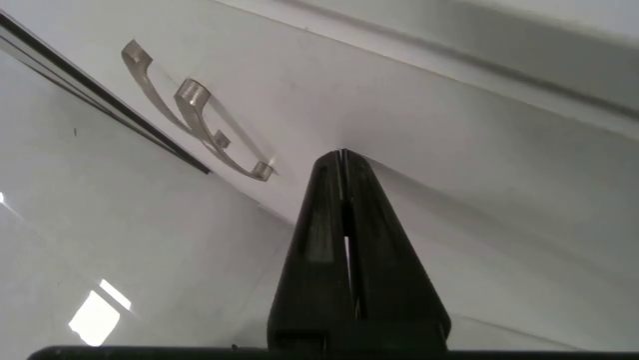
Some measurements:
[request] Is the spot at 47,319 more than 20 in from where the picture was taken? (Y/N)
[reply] Y
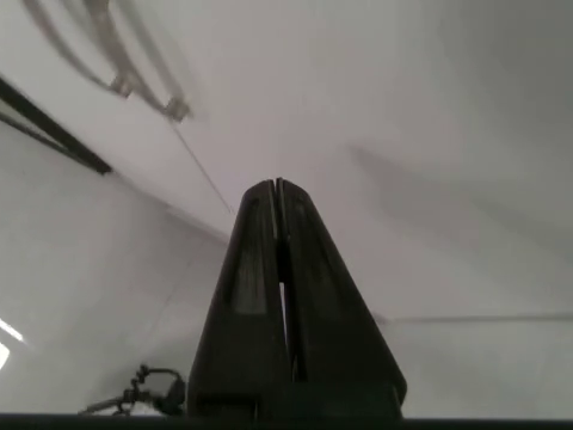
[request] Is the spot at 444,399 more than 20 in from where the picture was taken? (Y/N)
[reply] Y
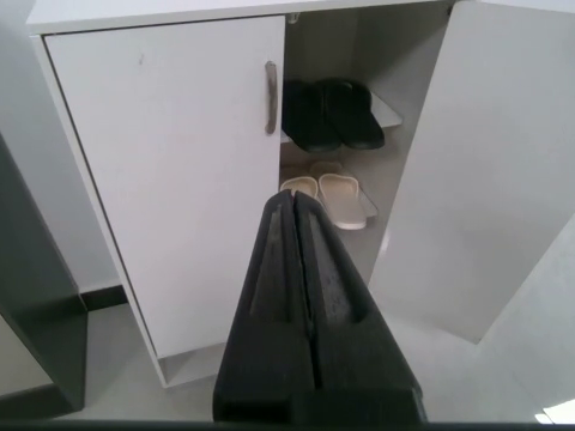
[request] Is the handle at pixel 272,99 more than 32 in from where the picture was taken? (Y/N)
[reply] N
